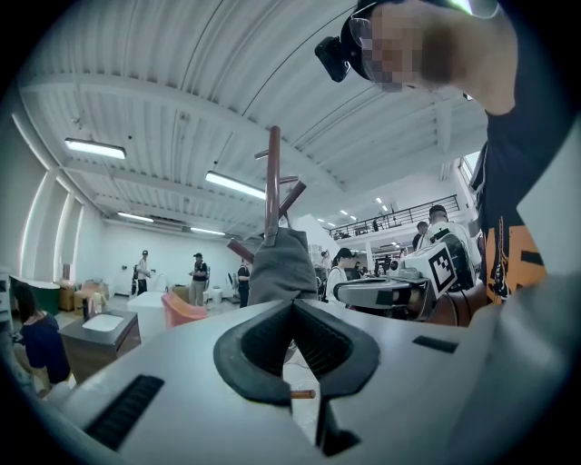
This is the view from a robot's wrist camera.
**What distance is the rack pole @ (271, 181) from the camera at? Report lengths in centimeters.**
33.9 cm

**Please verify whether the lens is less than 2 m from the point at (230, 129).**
yep

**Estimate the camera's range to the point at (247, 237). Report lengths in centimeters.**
488.1 cm

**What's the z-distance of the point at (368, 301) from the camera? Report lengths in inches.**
6.3 in

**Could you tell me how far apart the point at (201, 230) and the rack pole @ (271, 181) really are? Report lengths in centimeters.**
515.6 cm

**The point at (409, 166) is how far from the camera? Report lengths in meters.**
1.872 m

